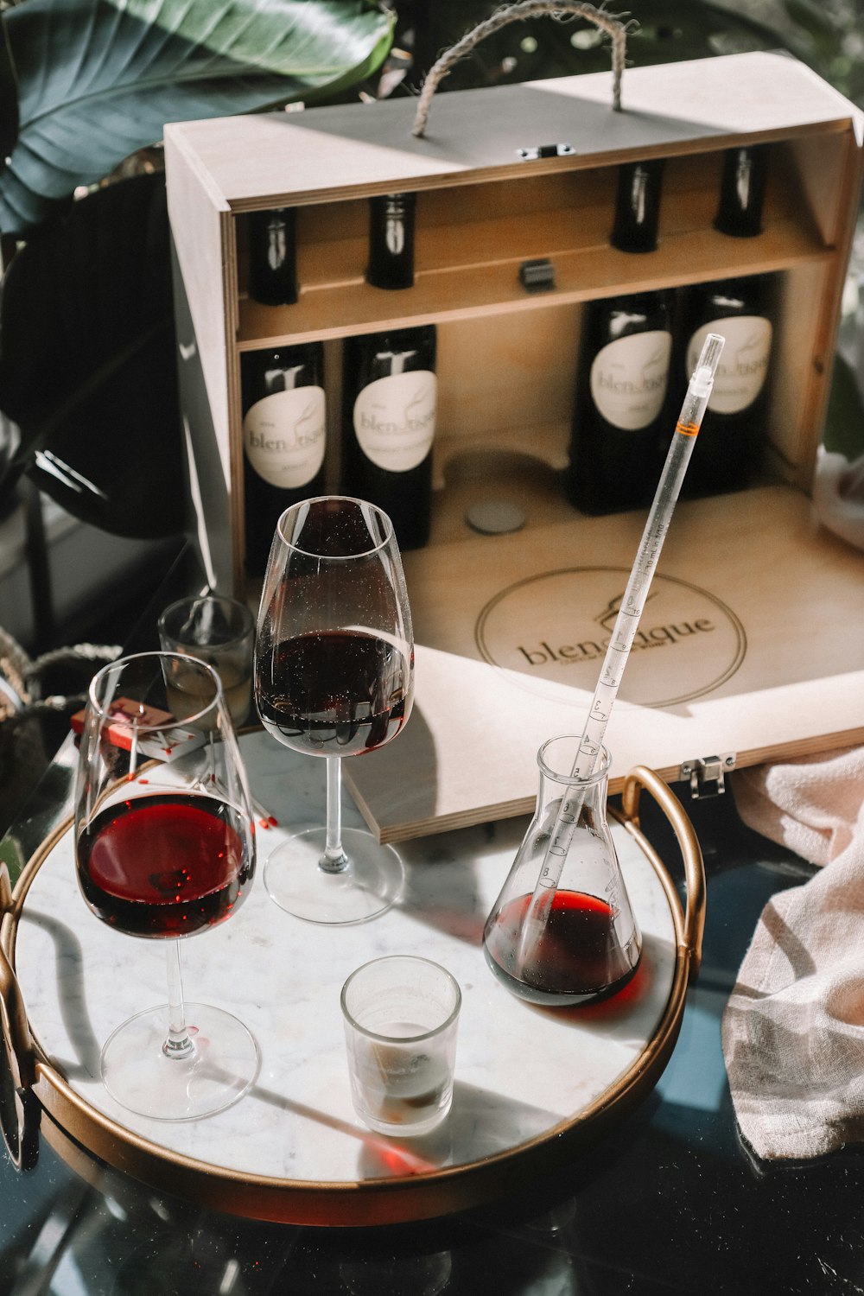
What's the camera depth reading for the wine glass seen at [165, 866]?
100.1cm
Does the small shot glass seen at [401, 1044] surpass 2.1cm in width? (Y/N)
Y
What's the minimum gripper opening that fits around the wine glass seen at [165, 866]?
8.1cm
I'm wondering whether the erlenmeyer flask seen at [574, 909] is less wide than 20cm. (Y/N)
Y
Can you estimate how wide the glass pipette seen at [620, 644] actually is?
1.1cm
